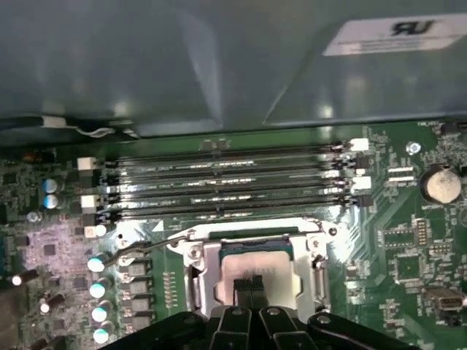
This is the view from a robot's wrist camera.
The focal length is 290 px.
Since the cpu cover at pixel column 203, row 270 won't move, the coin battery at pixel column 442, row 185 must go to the left in the image to meet it.
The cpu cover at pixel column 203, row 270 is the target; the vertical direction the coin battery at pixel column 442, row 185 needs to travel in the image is down.
